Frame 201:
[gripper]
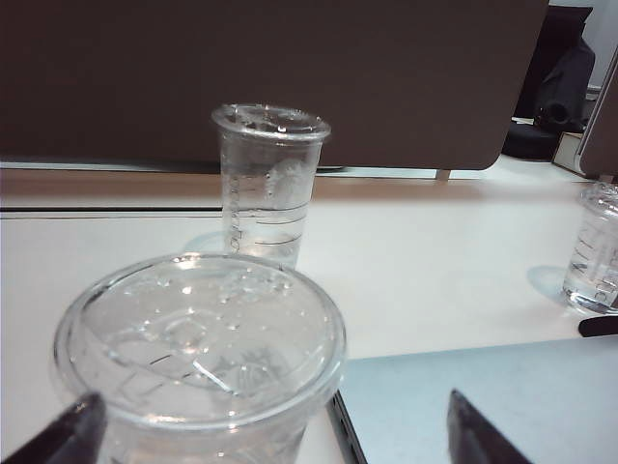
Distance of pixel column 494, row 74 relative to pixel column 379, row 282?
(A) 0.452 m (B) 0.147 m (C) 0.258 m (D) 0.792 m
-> (A)
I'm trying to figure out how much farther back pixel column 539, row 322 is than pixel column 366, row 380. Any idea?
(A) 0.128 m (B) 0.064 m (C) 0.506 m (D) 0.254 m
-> (A)
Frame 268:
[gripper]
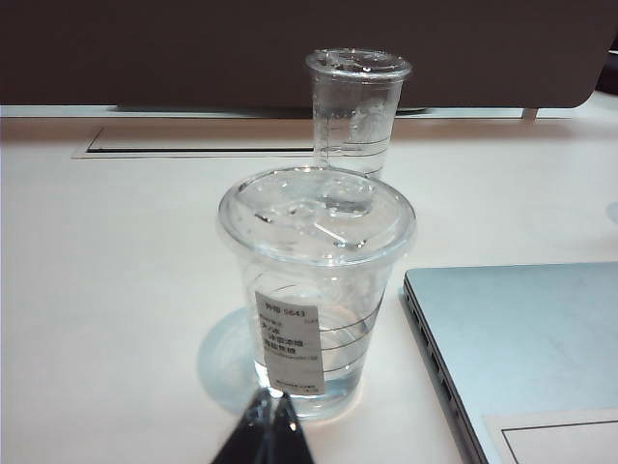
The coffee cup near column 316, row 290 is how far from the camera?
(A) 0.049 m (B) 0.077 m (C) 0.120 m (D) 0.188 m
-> (D)
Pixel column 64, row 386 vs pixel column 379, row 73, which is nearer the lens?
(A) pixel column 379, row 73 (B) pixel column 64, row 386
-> (B)
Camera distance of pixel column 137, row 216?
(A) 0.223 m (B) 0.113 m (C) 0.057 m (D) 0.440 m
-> (D)
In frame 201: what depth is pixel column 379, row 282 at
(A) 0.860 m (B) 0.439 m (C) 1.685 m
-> (B)
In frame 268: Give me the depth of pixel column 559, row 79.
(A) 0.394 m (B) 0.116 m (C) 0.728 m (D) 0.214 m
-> (C)
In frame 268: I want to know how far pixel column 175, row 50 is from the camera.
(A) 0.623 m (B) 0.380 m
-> (A)
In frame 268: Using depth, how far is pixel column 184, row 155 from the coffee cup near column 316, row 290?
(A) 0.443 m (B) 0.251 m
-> (A)
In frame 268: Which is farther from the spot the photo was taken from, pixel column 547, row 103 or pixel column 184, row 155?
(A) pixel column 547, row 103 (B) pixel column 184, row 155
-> (A)
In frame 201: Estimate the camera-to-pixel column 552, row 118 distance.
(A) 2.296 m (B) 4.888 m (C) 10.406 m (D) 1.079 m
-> (D)
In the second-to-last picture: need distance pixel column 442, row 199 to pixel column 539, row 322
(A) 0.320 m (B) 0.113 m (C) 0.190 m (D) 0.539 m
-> (A)
